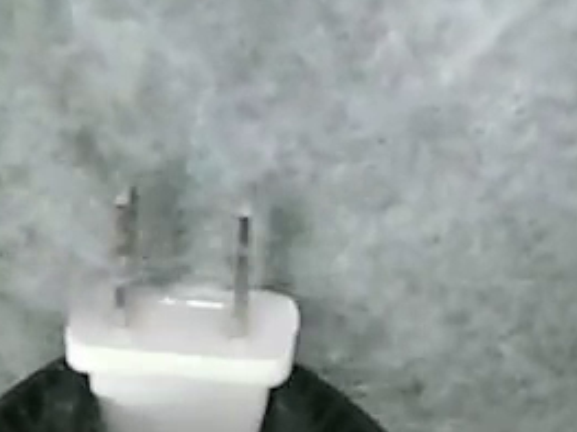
Question: What's the camera depth reading for the surface at (189, 286)?
(A) 11.4 centimetres (B) 16.4 centimetres
Answer: A

Question: In this picture, how far from the camera is the surface at (163, 312)?
(A) 5.3 centimetres (B) 11.2 centimetres (C) 7.7 centimetres (D) 3.7 centimetres
Answer: B

Question: Tell me if the surface at (391, 191) is nearer to the camera than 6 centimetres.
(A) Yes (B) No
Answer: B

Question: How far back from the lens is the surface at (143, 382)?
(A) 23.6 centimetres (B) 10.9 centimetres (C) 51.0 centimetres (D) 110.1 centimetres
Answer: B

Question: Depth to the surface at (402, 259), please.
(A) 24.0 centimetres (B) 5.6 centimetres (C) 11.6 centimetres
Answer: C

Question: Measure how far the surface at (367, 213) and the surface at (391, 191) are from each other.
Answer: 0.4 centimetres

Question: Estimate the true distance between the surface at (371, 84) and the surface at (163, 312).
(A) 11.5 centimetres (B) 3.5 centimetres (C) 6.3 centimetres (D) 1.9 centimetres
Answer: B

Question: Report the depth value at the surface at (371, 84).
(A) 10.6 centimetres (B) 5.2 centimetres (C) 21.8 centimetres
Answer: A

